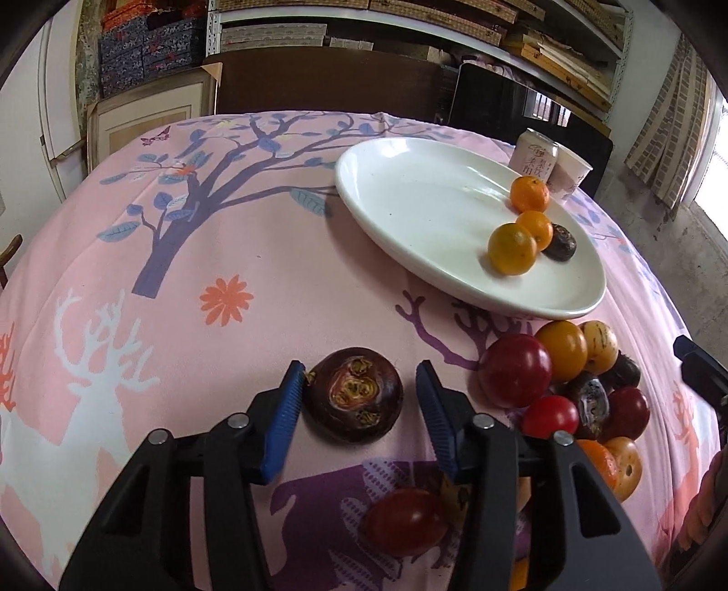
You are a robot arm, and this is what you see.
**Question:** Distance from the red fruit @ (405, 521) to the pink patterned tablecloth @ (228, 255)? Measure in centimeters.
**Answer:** The red fruit @ (405, 521) lies at a distance from the pink patterned tablecloth @ (228, 255) of about 17.3 cm.

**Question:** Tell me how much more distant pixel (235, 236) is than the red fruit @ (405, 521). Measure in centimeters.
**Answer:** Subtracting the depth of the red fruit @ (405, 521) from that of pixel (235, 236) gives 10.7 cm.

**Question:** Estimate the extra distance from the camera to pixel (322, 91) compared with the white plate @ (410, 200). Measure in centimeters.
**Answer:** The range offset of pixel (322, 91) beyond the white plate @ (410, 200) is 56.2 cm.

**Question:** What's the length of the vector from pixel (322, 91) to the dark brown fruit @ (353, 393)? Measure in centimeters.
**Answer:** In the real scene, pixel (322, 91) and the dark brown fruit @ (353, 393) are separated by 105.2 cm, point to point.

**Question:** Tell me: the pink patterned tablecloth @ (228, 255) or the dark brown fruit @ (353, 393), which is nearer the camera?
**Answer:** Of the two, the pink patterned tablecloth @ (228, 255) and the dark brown fruit @ (353, 393), the one nearest the camera is the dark brown fruit.

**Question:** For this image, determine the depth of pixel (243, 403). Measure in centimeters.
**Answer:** The depth at pixel (243, 403) is 11.2 cm.

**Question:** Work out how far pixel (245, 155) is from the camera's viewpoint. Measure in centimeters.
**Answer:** From where the picture was taken, pixel (245, 155) is about 26.0 cm away.

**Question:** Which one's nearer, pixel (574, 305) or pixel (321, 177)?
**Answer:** Comparing how far pixel (574, 305) and pixel (321, 177) are from the camera, the nearer is pixel (574, 305).

